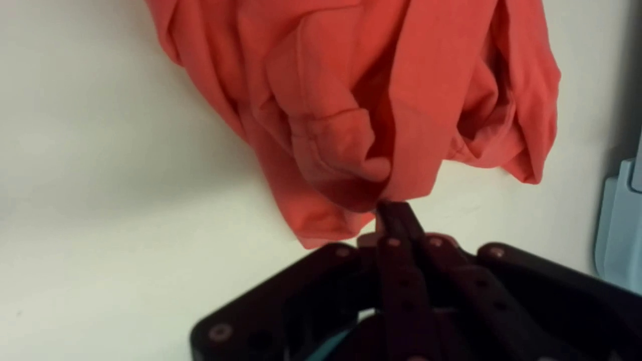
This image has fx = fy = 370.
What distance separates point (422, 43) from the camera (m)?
approximately 0.185 metres
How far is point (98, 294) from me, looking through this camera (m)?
approximately 0.214 metres
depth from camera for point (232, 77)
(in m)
approximately 0.181 metres
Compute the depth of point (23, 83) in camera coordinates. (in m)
approximately 0.175 metres
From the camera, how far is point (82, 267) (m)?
approximately 0.207 metres
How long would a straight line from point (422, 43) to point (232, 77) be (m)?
approximately 0.096 metres
